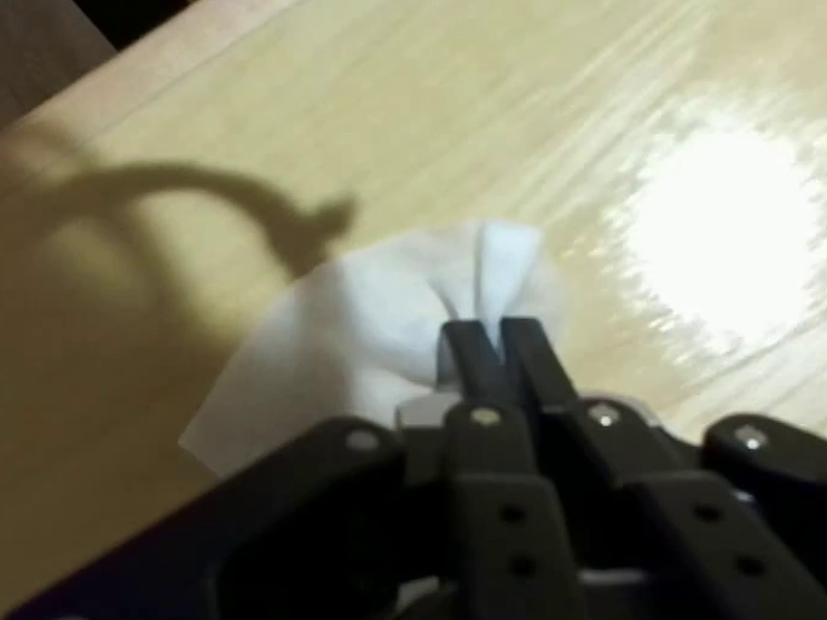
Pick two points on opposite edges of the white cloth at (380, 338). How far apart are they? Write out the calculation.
True size ≈ 7.3 cm
Endpoints: (217, 380), (561, 292)
Size in pixels = √((561 - 217)² + (380 - 292)²) = 355 px
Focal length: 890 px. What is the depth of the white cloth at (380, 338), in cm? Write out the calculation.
Depth = focal length × true size / size in pixels = 890 × 7.3 / 355 = 18.3 cm
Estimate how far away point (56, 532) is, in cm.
18.8
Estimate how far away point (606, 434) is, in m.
0.126
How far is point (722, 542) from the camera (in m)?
0.093
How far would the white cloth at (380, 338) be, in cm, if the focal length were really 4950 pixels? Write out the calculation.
Depth = focal length × true size / size in pixels = 4950 × 7.3 / 355 = 101.8 cm
